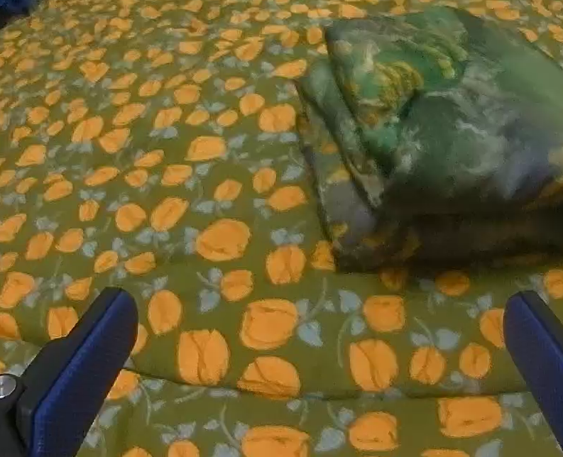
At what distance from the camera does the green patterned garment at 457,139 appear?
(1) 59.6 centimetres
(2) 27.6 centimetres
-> (2) 27.6 centimetres
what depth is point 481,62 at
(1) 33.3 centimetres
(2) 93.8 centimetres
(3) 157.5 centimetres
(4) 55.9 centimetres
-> (1) 33.3 centimetres
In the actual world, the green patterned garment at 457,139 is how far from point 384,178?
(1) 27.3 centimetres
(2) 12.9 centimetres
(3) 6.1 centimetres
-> (3) 6.1 centimetres
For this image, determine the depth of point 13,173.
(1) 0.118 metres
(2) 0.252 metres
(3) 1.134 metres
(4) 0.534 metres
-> (4) 0.534 metres
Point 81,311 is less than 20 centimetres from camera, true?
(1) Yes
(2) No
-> (2) No
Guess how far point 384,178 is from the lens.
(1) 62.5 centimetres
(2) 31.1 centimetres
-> (2) 31.1 centimetres
